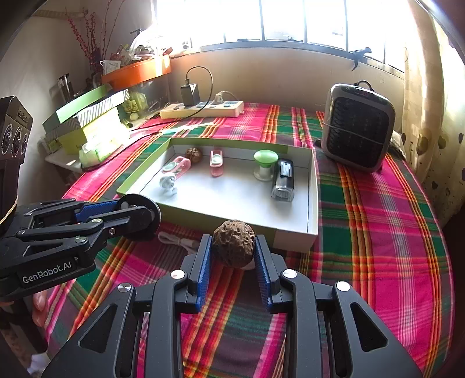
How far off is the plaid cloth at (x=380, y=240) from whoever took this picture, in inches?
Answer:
about 6.1 in
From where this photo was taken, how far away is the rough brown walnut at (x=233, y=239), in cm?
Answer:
about 10.2 cm
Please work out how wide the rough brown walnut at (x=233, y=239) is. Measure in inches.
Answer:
about 1.0 in
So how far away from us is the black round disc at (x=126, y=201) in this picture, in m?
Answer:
about 0.138 m
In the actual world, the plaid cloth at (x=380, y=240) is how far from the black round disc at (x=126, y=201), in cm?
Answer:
about 27.6 cm
